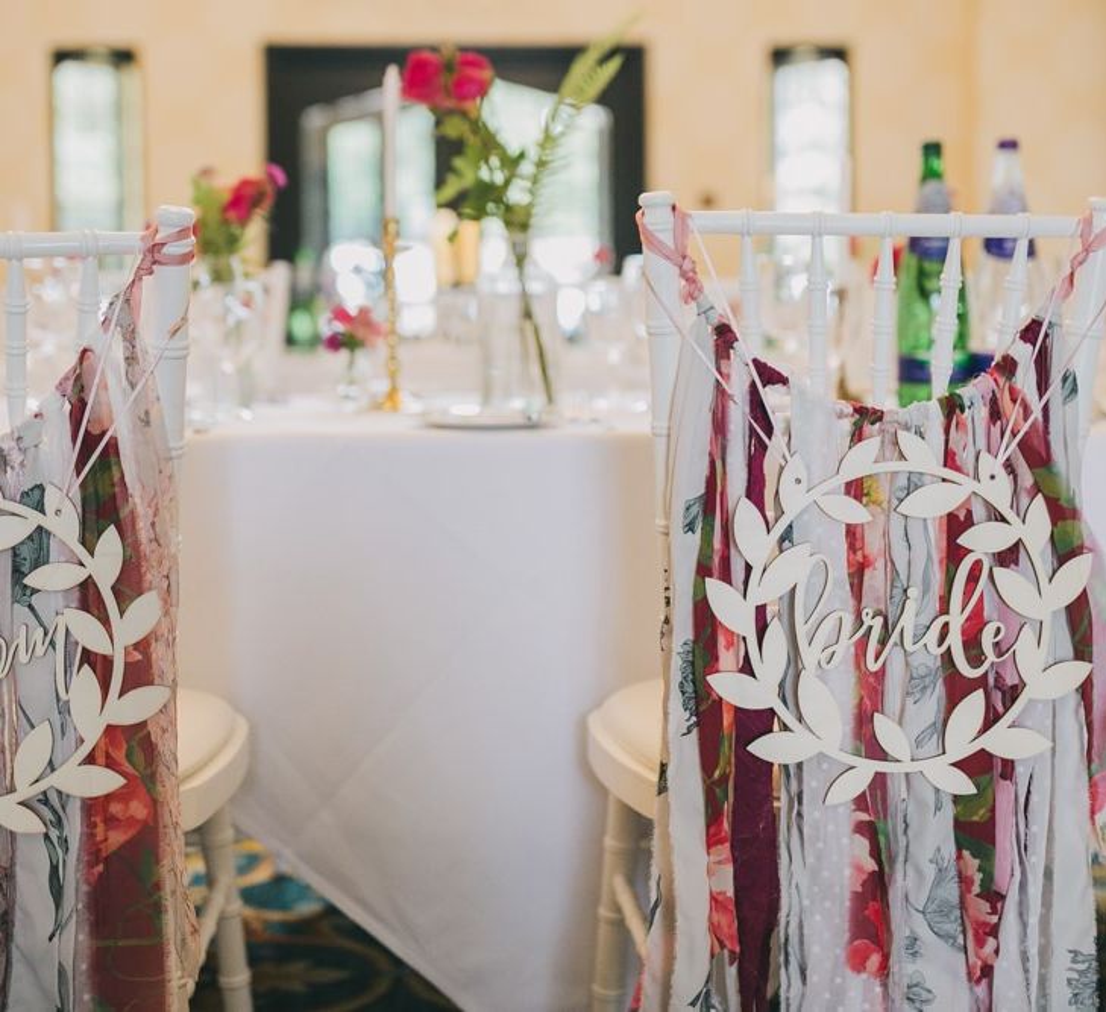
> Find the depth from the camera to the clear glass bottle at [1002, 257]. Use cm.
Roughly 232 cm.
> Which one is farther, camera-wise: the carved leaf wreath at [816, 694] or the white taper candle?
The white taper candle.
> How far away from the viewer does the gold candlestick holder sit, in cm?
The gold candlestick holder sits about 246 cm away.
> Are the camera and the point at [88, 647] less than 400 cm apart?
yes
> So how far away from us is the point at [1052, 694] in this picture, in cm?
Roughly 180 cm from the viewpoint.
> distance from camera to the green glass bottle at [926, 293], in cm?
I'd say 228 cm.
